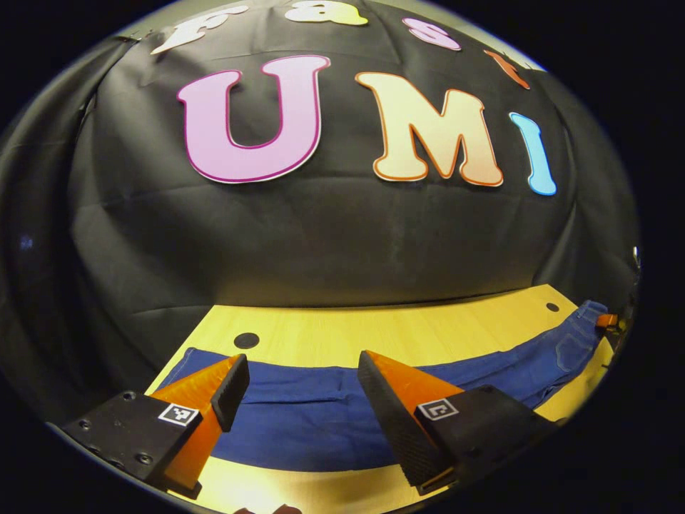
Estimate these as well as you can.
Guess how far the point at (443, 222) is from the lens.
=> approximately 18.1 inches
What's the depth of the pale wooden worktop at pixel (344, 332) in this frame?
=> approximately 17.4 inches
What depth does the camera see the point at (349, 370) at?
=> approximately 12.9 inches
Depth to the point at (403, 102), please.
=> approximately 13.8 inches
Depth to the point at (418, 208), please.
=> approximately 17.3 inches
